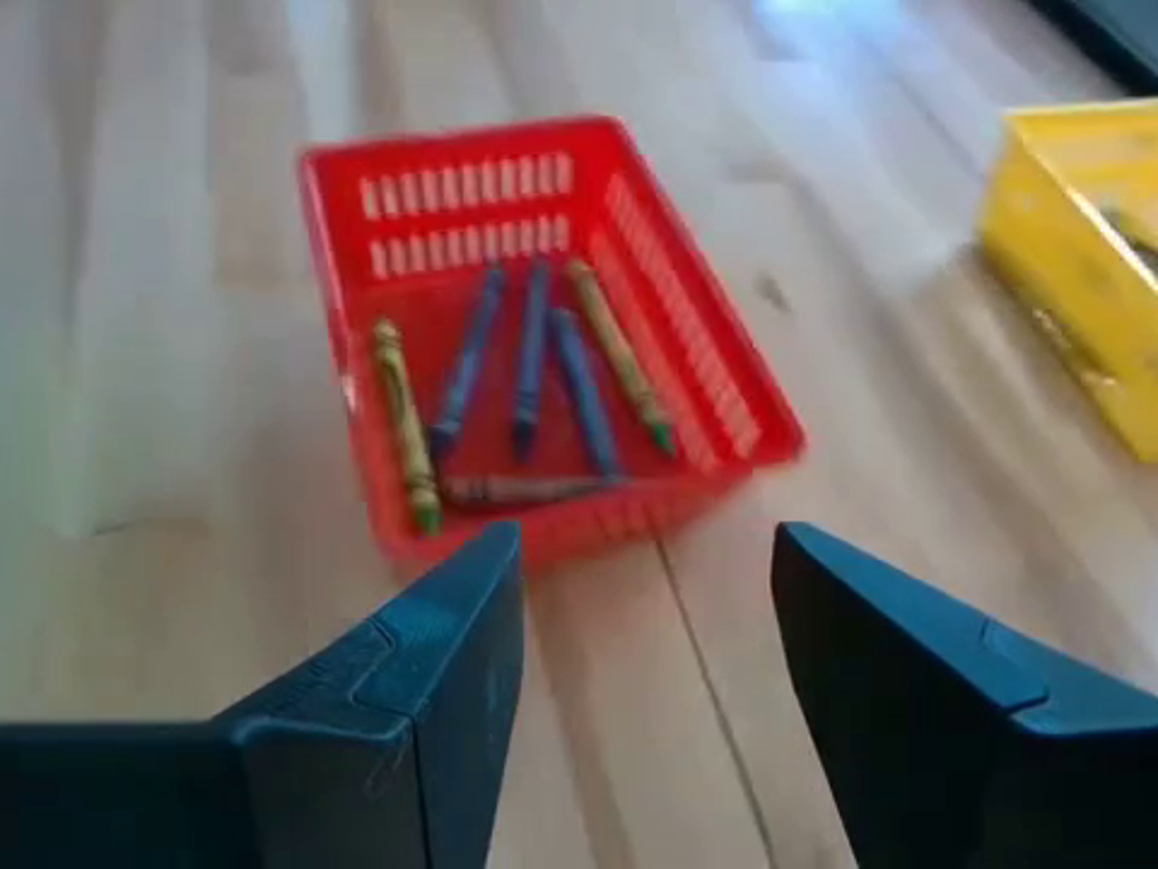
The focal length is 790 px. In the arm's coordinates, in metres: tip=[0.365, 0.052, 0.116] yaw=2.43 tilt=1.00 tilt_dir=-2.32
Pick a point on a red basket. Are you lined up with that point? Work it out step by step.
Red basket: pixel (469, 148)
Going straight down, the gripper lands at: (608, 782)
Error right in the image ~ -0.050 m
Error up in the image ~ 0.190 m
Image right, in the arm's axes = (cos(yaw), sin(yaw)) = (cos(2.43), sin(2.43)) = (-0.757, 0.653)
Image up, in the arm's axes = (-sin(yaw), cos(yaw)) = (-0.653, -0.757)
Move = error right * image right + error up * image up = -0.050 * (-0.757, 0.653) + 0.190 * (-0.653, -0.757) = (-0.086, -0.176) m
Target = tip + move = (0.365, 0.052) + (-0.086, -0.176) = (0.279, -0.124) m
Length of the move = sqrt((-0.086)**2 + (-0.176)**2) = 0.196 m
Lined up (within 0.02 m)? 0.196 >= 0.02, so no
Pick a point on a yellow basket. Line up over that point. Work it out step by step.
Yellow basket: pixel (1069, 218)
Going straight down, the gripper lands at: (608, 782)
Error right in the image ~ 0.170 m
Error up in the image ~ 0.187 m
Image right, in the arm's axes = (cos(yaw), sin(yaw)) = (cos(2.43), sin(2.43)) = (-0.757, 0.653)
Image up, in the arm's axes = (-sin(yaw), cos(yaw)) = (-0.653, -0.757)
Move = error right * image right + error up * image up = 0.170 * (-0.757, 0.653) + 0.187 * (-0.653, -0.757) = (-0.251, -0.031) m
Target = tip + move = (0.365, 0.052) + (-0.251, -0.031) = (0.114, 0.021) m
Length of the move = sqrt((-0.251)**2 + (-0.031)**2) = 0.253 m
Lined up before moving (within 0.02 m)? 0.253 >= 0.02, so no
